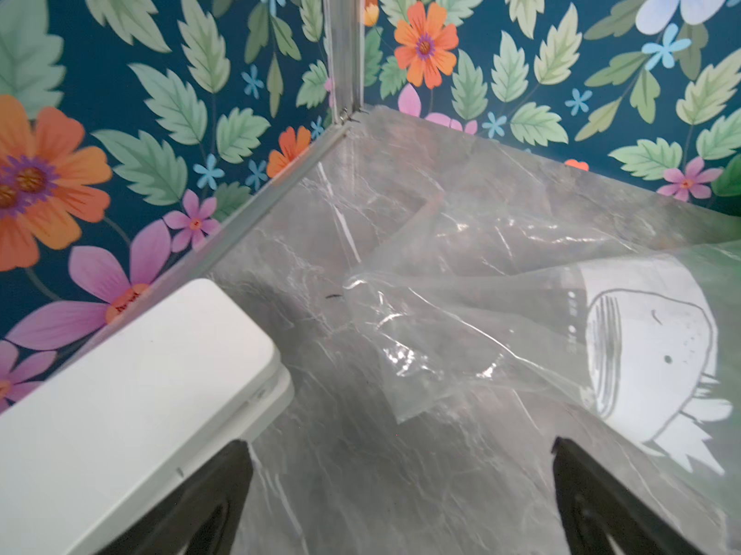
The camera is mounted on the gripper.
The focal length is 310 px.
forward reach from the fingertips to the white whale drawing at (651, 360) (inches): 2
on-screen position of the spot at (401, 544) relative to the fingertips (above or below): below
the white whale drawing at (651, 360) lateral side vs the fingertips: right
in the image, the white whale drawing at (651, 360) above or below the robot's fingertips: above
